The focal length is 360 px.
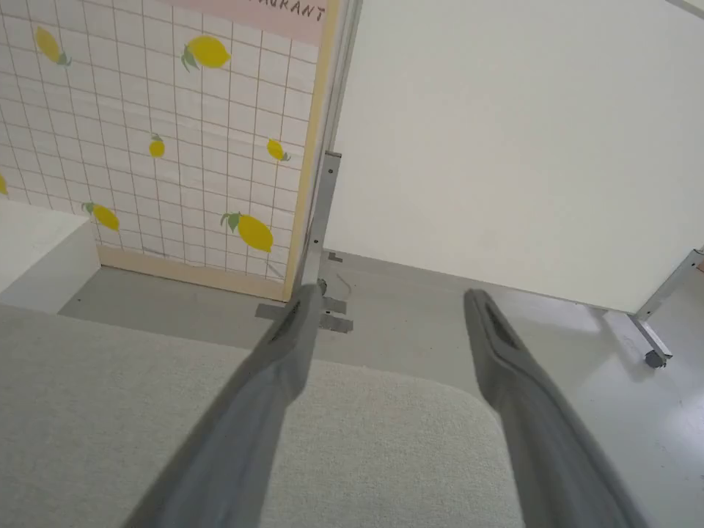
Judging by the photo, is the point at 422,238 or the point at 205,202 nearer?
the point at 205,202

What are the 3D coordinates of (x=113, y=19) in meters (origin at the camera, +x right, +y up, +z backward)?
(-0.406, 0.417, -0.619)

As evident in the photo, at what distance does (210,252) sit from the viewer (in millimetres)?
899

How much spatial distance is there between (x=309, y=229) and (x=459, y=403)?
685mm

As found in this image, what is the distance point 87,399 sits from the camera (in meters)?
0.334

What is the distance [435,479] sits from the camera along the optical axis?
0.348 metres

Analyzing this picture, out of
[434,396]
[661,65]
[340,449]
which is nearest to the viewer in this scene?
[340,449]

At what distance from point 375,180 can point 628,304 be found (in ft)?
3.102

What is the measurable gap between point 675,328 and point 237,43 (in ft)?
5.417

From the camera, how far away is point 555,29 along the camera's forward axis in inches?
28.08

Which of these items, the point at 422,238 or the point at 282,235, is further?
the point at 422,238

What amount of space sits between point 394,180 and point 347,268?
1.115 feet

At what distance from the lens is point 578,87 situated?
77.2 centimetres

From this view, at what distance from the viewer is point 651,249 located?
3.278ft

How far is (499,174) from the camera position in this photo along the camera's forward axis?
2.981ft

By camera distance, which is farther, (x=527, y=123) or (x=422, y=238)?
(x=422, y=238)

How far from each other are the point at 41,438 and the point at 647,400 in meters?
1.289

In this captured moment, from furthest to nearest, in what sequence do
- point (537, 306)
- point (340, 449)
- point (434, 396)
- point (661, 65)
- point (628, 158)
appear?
point (537, 306) → point (628, 158) → point (661, 65) → point (434, 396) → point (340, 449)

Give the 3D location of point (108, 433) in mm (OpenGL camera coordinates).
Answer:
(-205, -143, -313)

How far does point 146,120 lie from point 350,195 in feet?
1.588

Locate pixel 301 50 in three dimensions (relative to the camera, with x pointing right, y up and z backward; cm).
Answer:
(-8.6, 37.2, -62.7)

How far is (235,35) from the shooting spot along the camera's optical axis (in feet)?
2.038

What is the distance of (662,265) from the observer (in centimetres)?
102.8
